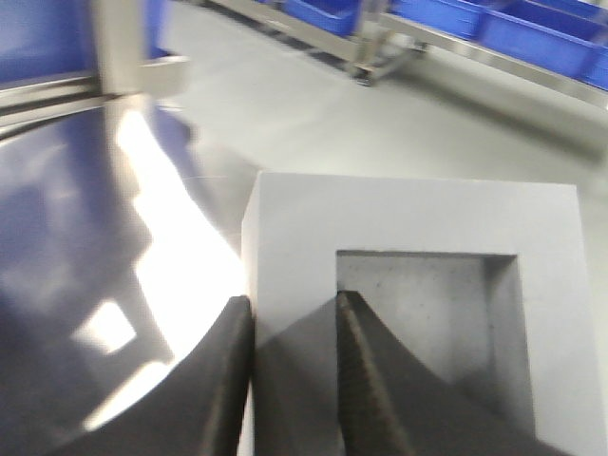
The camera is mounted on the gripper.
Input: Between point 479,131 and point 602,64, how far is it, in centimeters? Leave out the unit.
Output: 58.8
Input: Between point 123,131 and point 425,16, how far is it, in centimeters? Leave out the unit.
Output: 205.6
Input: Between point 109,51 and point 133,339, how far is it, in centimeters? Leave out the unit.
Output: 44.6
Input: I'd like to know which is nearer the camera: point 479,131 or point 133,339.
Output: point 133,339
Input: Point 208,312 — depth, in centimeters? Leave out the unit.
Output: 45.0
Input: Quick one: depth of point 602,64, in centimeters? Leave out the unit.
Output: 195.6
